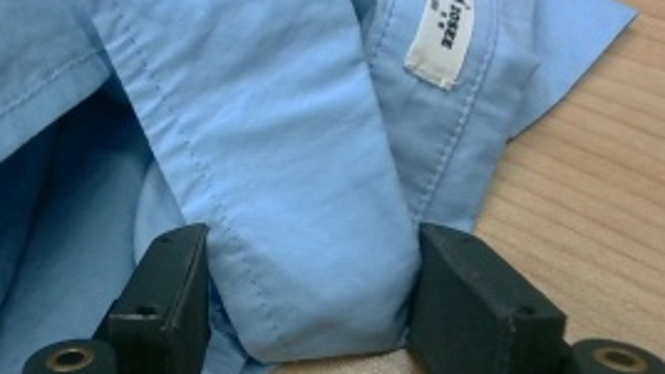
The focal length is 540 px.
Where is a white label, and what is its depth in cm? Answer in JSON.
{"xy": [437, 45], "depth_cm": 12.6}
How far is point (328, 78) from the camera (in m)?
0.096
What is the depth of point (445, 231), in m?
0.094
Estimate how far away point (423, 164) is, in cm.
11.0
